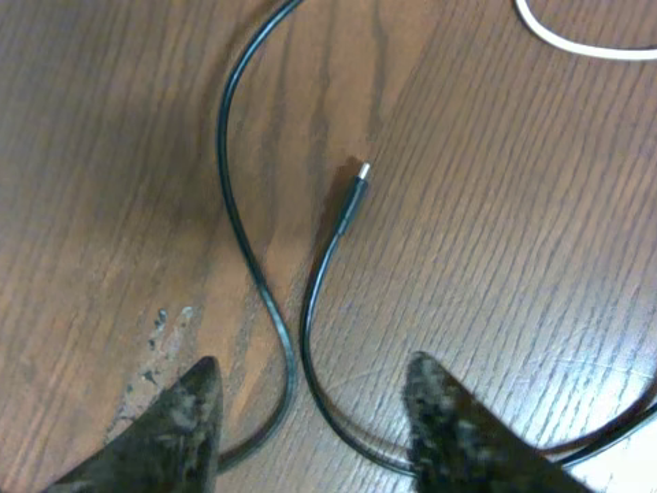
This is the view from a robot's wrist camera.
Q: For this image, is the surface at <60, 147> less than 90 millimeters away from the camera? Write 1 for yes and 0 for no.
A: 0
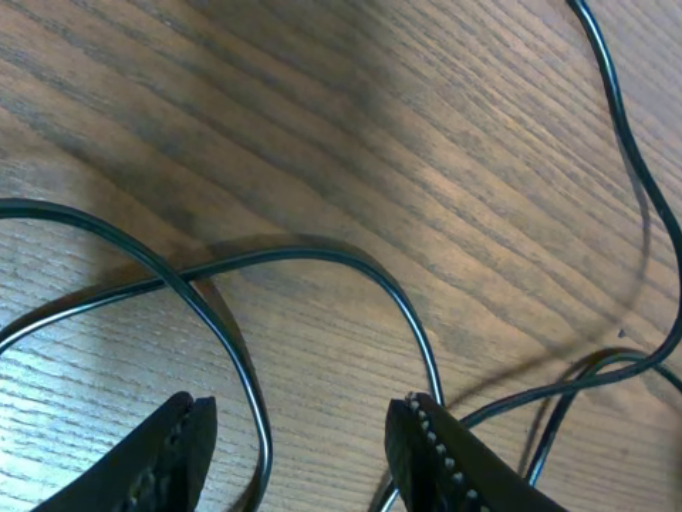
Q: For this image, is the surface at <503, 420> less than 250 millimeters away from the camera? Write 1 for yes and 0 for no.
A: 1
